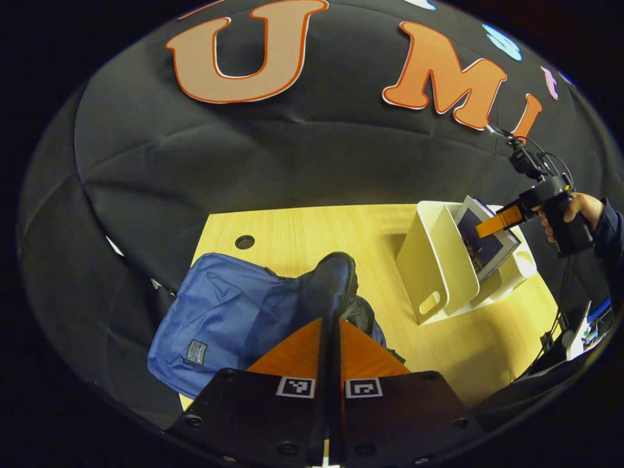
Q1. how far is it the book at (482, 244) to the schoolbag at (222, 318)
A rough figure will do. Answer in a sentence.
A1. The schoolbag at (222, 318) lies at a distance from the book at (482, 244) of about 53 centimetres.

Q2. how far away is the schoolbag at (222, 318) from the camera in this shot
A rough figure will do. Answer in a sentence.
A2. The depth of the schoolbag at (222, 318) is 30 centimetres.

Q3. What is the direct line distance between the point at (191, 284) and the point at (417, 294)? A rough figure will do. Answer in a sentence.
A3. A string stretched from the point at (191, 284) to the point at (417, 294) would measure 47 centimetres.

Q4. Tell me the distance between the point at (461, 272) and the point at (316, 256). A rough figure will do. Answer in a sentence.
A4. The straight-line distance between the point at (461, 272) and the point at (316, 256) is 36 centimetres.

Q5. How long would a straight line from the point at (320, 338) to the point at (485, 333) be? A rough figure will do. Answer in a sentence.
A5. Going straight from the point at (320, 338) to the point at (485, 333) covers 53 centimetres.

